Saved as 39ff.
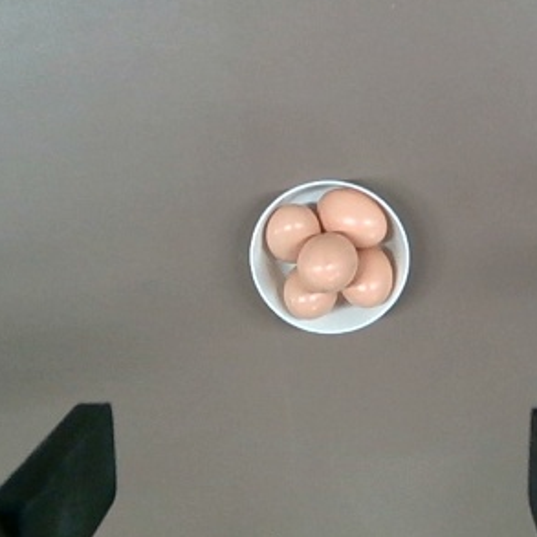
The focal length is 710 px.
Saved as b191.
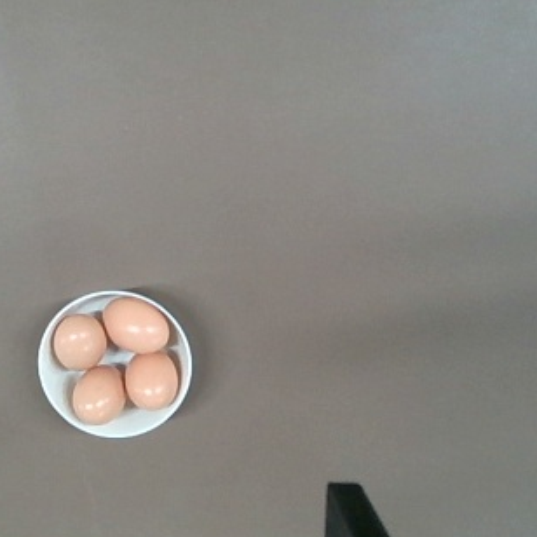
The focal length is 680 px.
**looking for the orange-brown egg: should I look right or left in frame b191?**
Left

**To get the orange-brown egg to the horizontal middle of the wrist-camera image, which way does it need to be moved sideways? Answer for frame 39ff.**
Left

